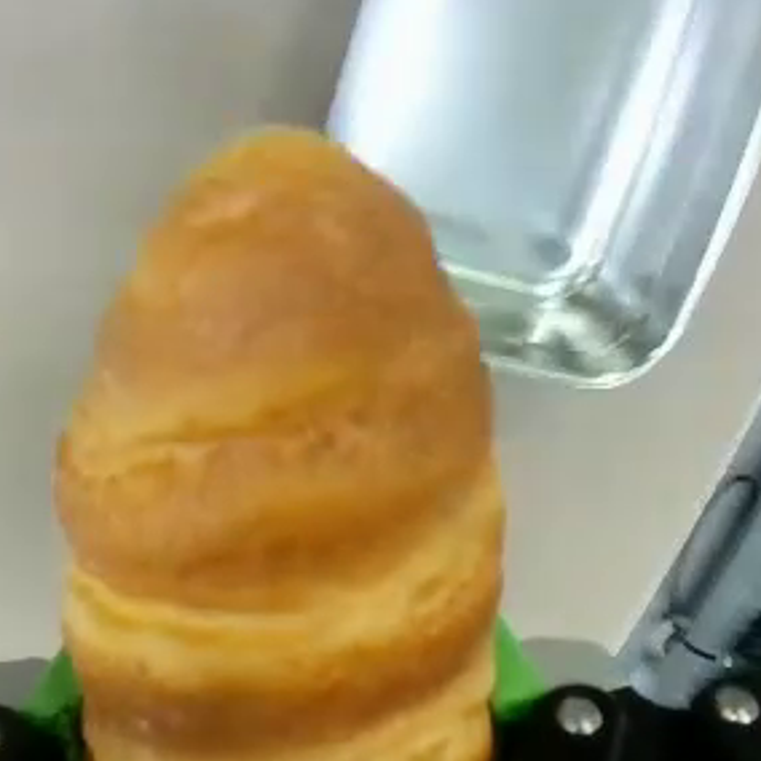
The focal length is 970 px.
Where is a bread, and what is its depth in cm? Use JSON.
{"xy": [280, 502], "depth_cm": 8.7}
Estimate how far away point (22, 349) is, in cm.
32.2
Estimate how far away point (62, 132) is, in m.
0.290
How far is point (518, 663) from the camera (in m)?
0.109
